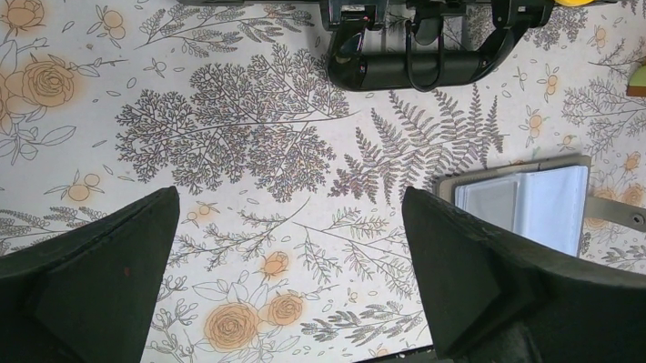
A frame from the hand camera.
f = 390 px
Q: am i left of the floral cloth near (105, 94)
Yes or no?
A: No
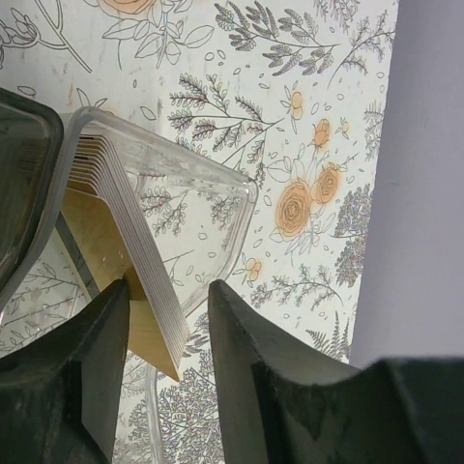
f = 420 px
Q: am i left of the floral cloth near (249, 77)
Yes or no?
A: Yes
